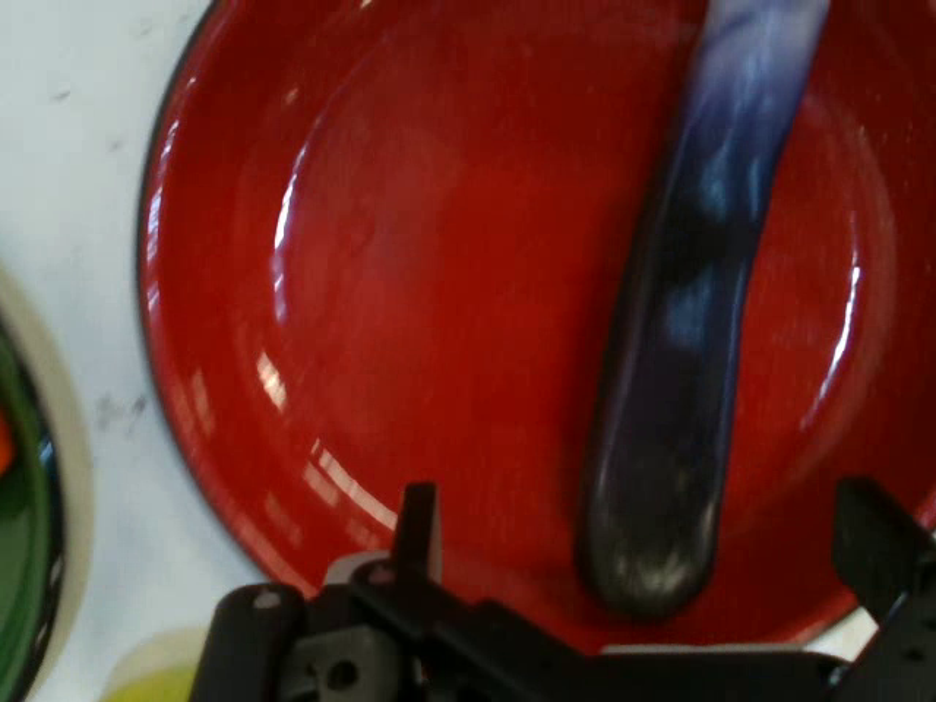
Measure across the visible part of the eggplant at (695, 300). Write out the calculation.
Real size ≈ 3.4 cm
Endpoints: (622, 285), (741, 310)
Size in the image = sqrt((741 - 622)^2 + (310 - 285)^2) = 122 px
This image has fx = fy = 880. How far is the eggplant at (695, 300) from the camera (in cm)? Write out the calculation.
Distance from the camera = focal length * real size / size in the image = 880 * 3.4 / 122 = 24.5 cm
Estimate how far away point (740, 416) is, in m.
0.274
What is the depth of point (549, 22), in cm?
26.9
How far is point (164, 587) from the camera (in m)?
0.301
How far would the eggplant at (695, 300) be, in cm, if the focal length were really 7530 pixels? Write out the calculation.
Distance from the camera = focal length * real size / size in the image = 7530 * 3.4 / 122 = 209.9 cm
